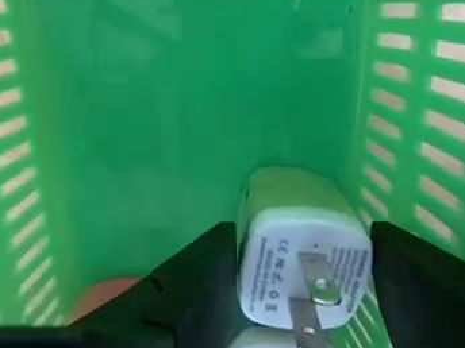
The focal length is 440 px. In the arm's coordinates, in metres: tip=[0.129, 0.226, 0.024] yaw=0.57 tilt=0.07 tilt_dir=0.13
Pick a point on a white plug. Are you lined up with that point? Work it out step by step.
White plug: pixel (302, 255)
Spot straight below the gripper: (303, 238)
Gap right in the image ≈ -0.003 m
Gap up in the image ≈ 0.005 m (as if seen from straight overhead; perspective puts the point's pixel below the landing spot)
Image right, in the arm's axes = (cos(yaw), sin(yaw)) = (cos(0.57), sin(0.57)) = (0.842, 0.540)
Image up, in the arm's axes = (-sin(yaw), cos(yaw)) = (-0.540, 0.842)
Move = gap right × image right + gap up × image up = -0.003 × (0.842, 0.540) + 0.005 × (-0.540, 0.842) = (-0.005, 0.003) m
Target = tip + move = (0.129, 0.226) + (-0.005, 0.003) = (0.124, 0.229) m
Length of the move = √((-0.005)² + 0.003²) = 0.006 m
Lined up (within 0.02 m)? 0.006 < 0.02, so yes
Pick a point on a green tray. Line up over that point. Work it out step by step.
Green tray: pixel (164, 68)
Spot straight below the gripper: (303, 238)
Gap right in the image ≈ -0.034 m
Gap up in the image ≈ 0.037 m
Image right, in the arm's axes = (cos(yaw), sin(yaw)) = (cos(0.57), sin(0.57)) = (0.842, 0.540)
Image up, in the arm's axes = (-sin(yaw), cos(yaw)) = (-0.540, 0.842)
Move = gap right × image right + gap up × image up = -0.034 × (0.842, 0.540) + 0.037 × (-0.540, 0.842) = (-0.049, 0.013) m
Target = tip + move = (0.129, 0.226) + (-0.049, 0.013) = (0.080, 0.239) m
Length of the move = √((-0.049)² + 0.013²) = 0.051 m
Already lined up (within 0.02 m)? 0.051 ≥ 0.02, so no
